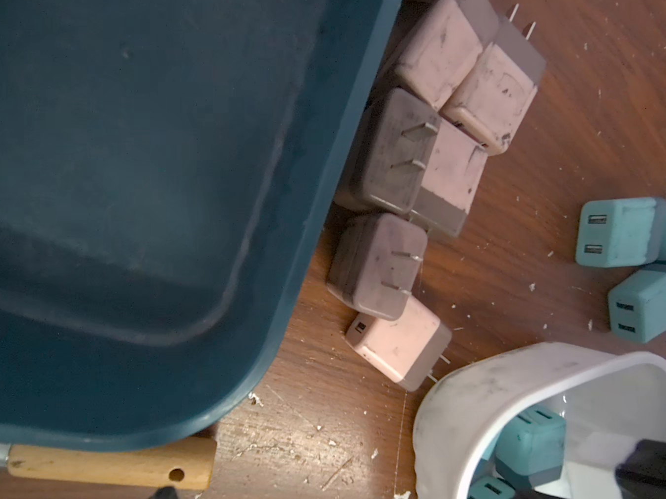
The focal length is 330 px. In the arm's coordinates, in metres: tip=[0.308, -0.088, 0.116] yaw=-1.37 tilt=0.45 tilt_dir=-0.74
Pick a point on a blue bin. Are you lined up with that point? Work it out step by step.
Blue bin: at (110, 137)
Spot straight below the gripper: (275, 356)
Gap right in the image ≈ -0.065 m
Gap up in the image ≈ 0.102 m
Image right, in the arm's axes = (cos(yaw), sin(yaw)) = (cos(-1.37), sin(-1.37)) = (0.199, -0.980)
Image up, in the arm's axes = (-sin(yaw), cos(yaw)) = (0.980, 0.199)
Move = gap right · image right + gap up · image up = -0.065 · (0.199, -0.980) + 0.102 · (0.980, 0.199) = (0.087, 0.084) m
Goal = tip + move = (0.308, -0.088) + (0.087, 0.084) = (0.395, -0.004) m
Length of the move = √(0.087² + 0.084²) = 0.121 m
Lined up (within 0.02 m)? 0.121 ≥ 0.02, so no
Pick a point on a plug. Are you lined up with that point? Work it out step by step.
Plug: at (379, 254)
Spot straight below the gripper: (275, 356)
Gap right in the image ≈ 0.038 m
Gap up in the image ≈ 0.056 m
Image right, in the arm's axes = (cos(yaw), sin(yaw)) = (cos(-1.37), sin(-1.37)) = (0.199, -0.980)
Image up, in the arm's axes = (-sin(yaw), cos(yaw)) = (0.980, 0.199)
Move = gap right · image right + gap up · image up = 0.038 · (0.199, -0.980) + 0.056 · (0.980, 0.199) = (0.062, -0.026) m
Goal = tip + move = (0.308, -0.088) + (0.062, -0.026) = (0.370, -0.114) m
Length of the move = √(0.062² + (-0.026)²) = 0.067 m
Lined up (within 0.02 m)? 0.067 ≥ 0.02, so no
